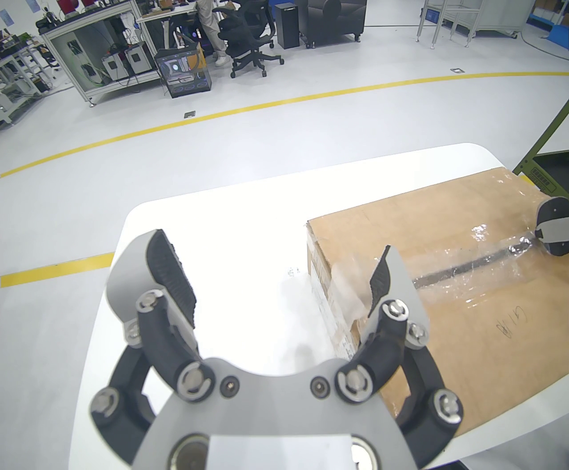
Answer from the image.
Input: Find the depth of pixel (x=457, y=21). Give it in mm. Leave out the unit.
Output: 2628
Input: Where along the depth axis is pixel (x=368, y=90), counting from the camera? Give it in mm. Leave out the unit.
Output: 2076
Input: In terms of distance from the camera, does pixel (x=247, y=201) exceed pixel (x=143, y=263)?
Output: yes
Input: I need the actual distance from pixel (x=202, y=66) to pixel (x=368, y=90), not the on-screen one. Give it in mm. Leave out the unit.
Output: 1837
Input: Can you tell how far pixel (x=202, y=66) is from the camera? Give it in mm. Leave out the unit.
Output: 2311
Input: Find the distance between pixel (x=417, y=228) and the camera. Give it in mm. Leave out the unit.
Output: 252
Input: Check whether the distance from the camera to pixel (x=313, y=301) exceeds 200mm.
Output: yes
